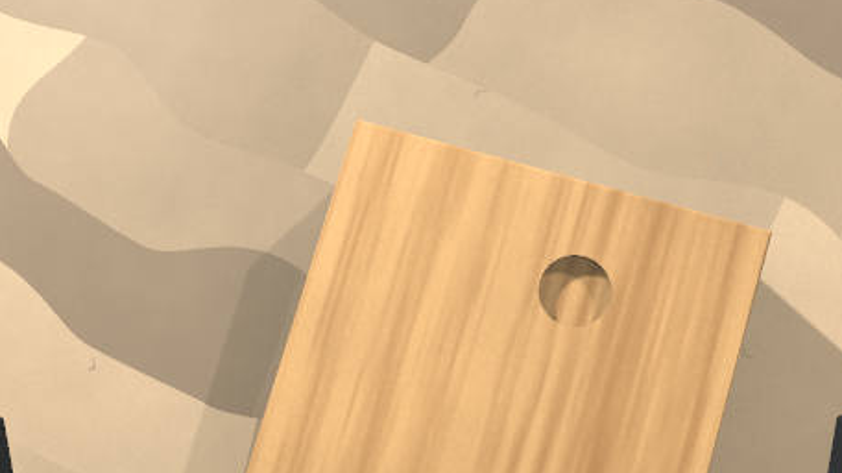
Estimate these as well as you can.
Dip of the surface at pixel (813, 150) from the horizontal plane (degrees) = 0
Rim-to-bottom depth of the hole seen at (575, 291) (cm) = 0.3
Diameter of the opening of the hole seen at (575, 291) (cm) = 1.4
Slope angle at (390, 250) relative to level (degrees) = 0
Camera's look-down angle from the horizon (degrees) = 82
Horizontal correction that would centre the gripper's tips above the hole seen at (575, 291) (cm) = 3.7
